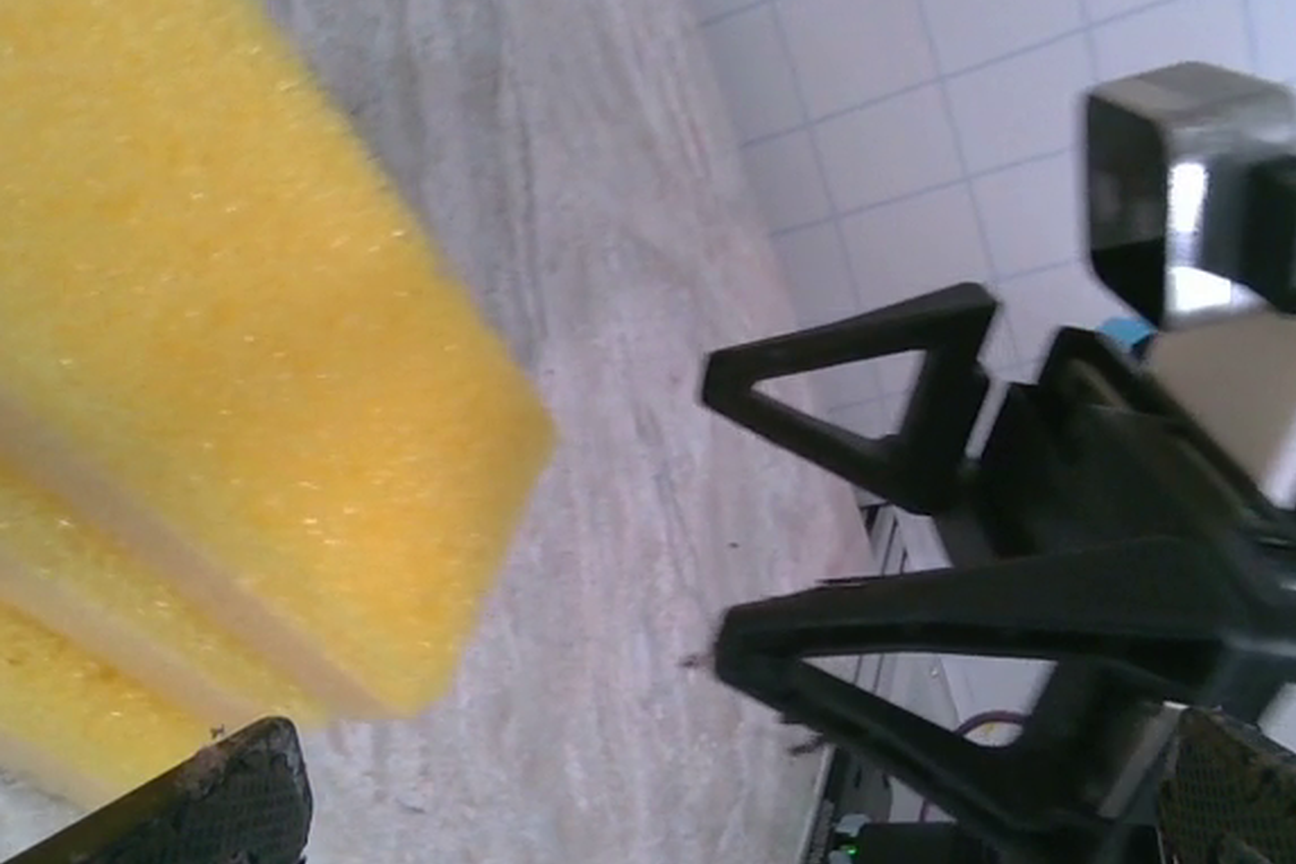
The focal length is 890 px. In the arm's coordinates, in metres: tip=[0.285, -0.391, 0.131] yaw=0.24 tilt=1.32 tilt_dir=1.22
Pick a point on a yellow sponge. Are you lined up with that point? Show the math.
Yellow sponge: at (254, 383)
Where the gripper would land if lowered straight down: (72, 804)
Error right in the picture: about -0.022 m (as if seen from straight overhead; perspective puts the point's pixel right of the landing spot)
Error up in the picture: about 0.053 m
Picture right, in the arm's axes = (cos(yaw), sin(yaw)) = (cos(0.24), sin(0.24)) = (0.971, 0.238)
Picture up, in the arm's axes = (-sin(yaw), cos(yaw)) = (-0.238, 0.971)
Move = error right * picture right + error up * picture up = -0.022 * (0.971, 0.238) + 0.053 * (-0.238, 0.971) = (-0.034, 0.046) m
Goal = tip + move = (0.285, -0.391) + (-0.034, 0.046) = (0.251, -0.345) m
Length of the move = sqrt((-0.034)^2 + 0.046^2) = 0.057 m
Lined up (within 0.02 m)? 0.057 >= 0.02, so no
